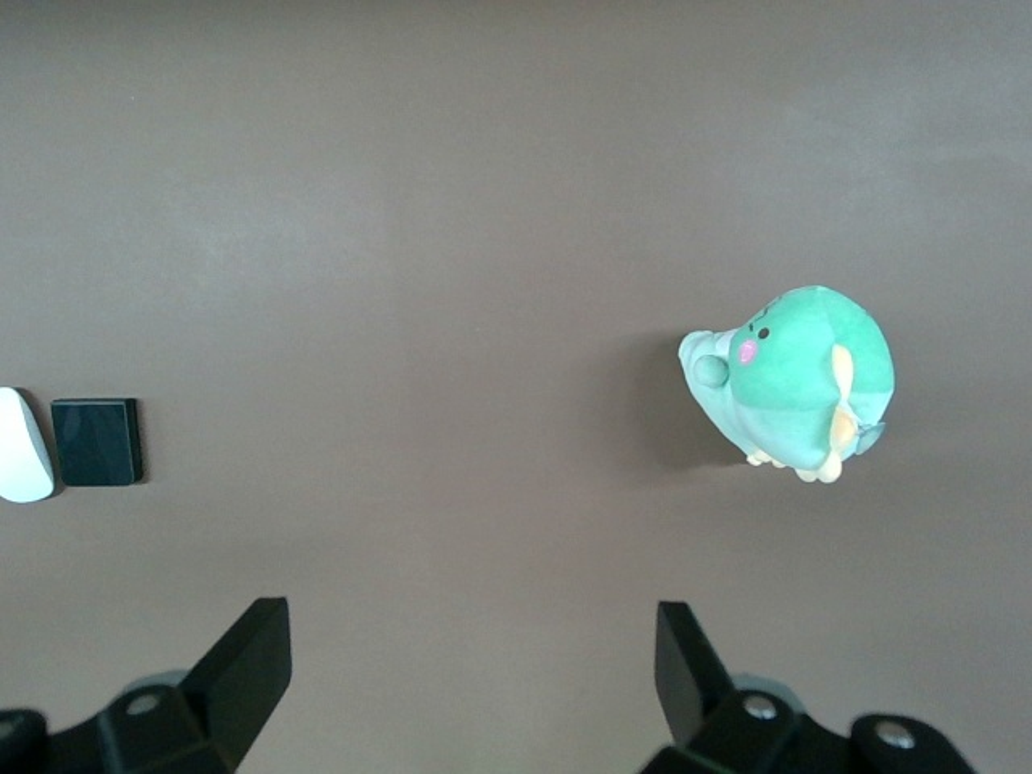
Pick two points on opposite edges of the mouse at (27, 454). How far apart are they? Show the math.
Actual span: about 9.8 cm
Edges: (27, 403), (27, 502)
Apparent span = 502 - 403 = 99 px
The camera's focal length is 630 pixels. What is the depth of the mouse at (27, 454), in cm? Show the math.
Distance = focal length * actual span / apparent span = 630 * 9.8 / 99 = 62.4 cm
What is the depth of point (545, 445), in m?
0.593
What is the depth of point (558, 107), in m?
0.545
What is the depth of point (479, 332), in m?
0.578
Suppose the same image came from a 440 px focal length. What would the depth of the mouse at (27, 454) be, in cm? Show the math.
Distance = focal length * actual span / apparent span = 440 * 9.8 / 99 = 43.6 cm
